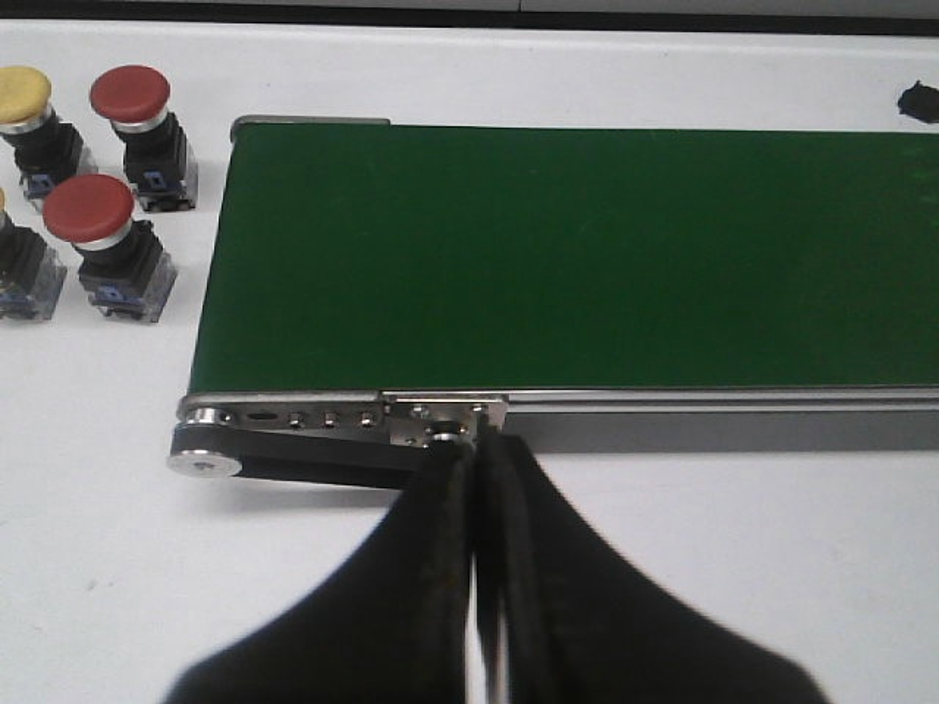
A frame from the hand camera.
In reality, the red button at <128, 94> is 4 centimeters wide.
